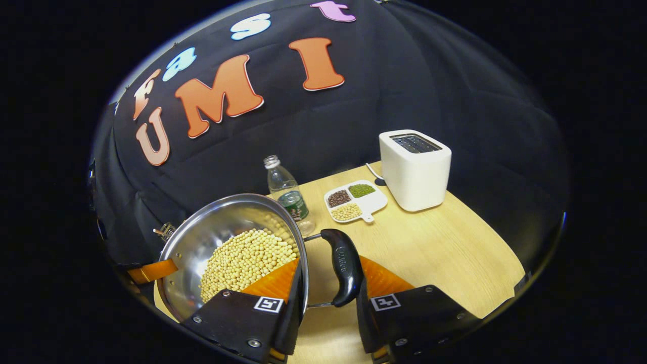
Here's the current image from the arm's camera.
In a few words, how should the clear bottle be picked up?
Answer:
Grip its sides gently, keeping it upright.
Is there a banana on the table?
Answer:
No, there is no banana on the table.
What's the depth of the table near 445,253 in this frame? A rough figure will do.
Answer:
9 inches
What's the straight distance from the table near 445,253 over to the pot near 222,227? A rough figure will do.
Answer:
16 inches
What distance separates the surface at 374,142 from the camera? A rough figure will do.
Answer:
25 inches
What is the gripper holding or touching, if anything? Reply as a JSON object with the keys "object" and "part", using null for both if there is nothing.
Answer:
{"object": "metal pan", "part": "black handle"}
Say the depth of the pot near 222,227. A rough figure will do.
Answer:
9 inches
